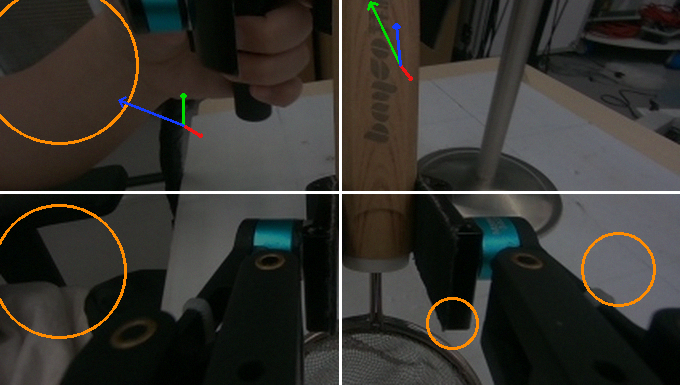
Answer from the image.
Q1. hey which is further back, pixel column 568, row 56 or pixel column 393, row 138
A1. Pixel column 568, row 56.

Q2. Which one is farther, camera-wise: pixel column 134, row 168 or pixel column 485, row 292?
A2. Pixel column 134, row 168.

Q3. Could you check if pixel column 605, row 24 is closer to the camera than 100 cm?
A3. Nope.

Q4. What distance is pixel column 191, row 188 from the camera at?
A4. Around 37.7 cm.

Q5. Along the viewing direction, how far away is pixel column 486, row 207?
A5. Around 31.9 cm.

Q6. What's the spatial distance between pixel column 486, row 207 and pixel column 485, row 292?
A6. Around 9.0 cm.

